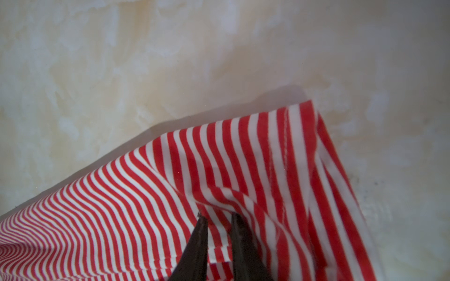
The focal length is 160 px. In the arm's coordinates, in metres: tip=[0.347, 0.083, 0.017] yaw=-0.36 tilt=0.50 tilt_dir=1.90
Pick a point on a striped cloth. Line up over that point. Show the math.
Striped cloth: at (258, 166)
Spot straight below the gripper: (217, 223)
Offset right in the picture ~ 0.023 m
Offset up in the picture ~ 0.035 m
Picture right, in the arm's axes = (cos(yaw), sin(yaw)) = (cos(-0.36), sin(-0.36)) = (0.936, -0.352)
Picture up, in the arm's axes = (-sin(yaw), cos(yaw)) = (0.352, 0.936)
Move = offset right * picture right + offset up * picture up = 0.023 * (0.936, -0.352) + 0.035 * (0.352, 0.936) = (0.034, 0.025) m
Goal = tip + move = (0.347, 0.083) + (0.034, 0.025) = (0.381, 0.108) m
Distance to move = sqrt(0.034**2 + 0.025**2) = 0.042 m
Lined up to begin with (within 0.02 m)? 0.042 >= 0.02, so no
